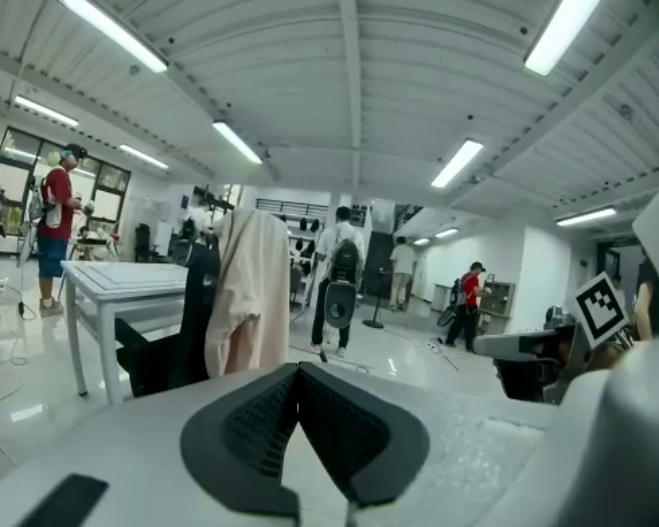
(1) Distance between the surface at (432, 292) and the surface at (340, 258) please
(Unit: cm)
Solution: 504.8 cm.
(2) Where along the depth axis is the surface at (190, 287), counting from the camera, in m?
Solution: 0.474 m.
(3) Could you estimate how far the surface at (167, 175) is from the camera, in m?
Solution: 3.992 m.
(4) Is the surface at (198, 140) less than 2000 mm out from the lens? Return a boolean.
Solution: False
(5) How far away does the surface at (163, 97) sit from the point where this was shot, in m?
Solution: 1.742 m.
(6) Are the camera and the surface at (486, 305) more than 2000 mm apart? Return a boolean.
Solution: True
